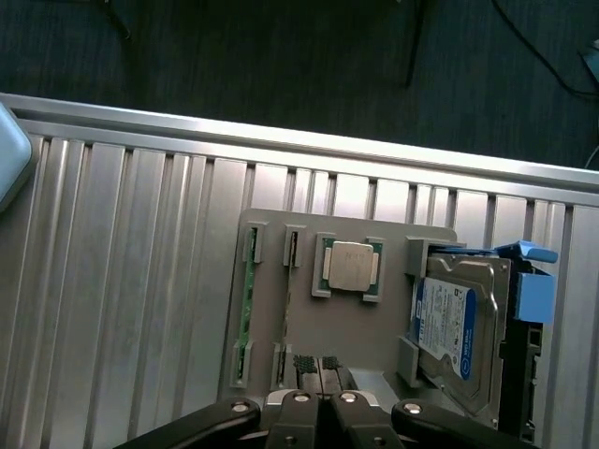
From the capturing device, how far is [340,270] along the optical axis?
0.334 m

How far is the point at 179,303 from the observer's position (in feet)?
1.147

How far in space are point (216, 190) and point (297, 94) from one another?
0.955 m

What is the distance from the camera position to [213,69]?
120.8cm

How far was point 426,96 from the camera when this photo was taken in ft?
4.072

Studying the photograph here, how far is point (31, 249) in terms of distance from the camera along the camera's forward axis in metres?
0.347

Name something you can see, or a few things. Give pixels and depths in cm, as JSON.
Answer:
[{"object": "ram", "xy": [246, 301], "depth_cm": 32.5}, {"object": "table", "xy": [122, 280], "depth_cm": 34.9}, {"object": "hard drive", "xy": [459, 323], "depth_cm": 25.0}, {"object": "grey holder", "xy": [323, 326], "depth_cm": 34.5}]

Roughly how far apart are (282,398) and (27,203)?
0.358 m

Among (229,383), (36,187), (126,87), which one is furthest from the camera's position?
(126,87)

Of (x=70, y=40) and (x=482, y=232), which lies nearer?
(x=482, y=232)

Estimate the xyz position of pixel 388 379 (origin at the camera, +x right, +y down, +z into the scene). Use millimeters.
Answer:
(85, 142, 346)

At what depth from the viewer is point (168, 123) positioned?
0.355 m

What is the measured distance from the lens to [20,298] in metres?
0.345

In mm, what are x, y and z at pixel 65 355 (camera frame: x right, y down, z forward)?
(-221, 120, 344)

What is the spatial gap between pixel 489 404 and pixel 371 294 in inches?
5.58

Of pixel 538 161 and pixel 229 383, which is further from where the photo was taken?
pixel 538 161

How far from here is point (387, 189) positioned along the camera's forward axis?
14.17 inches
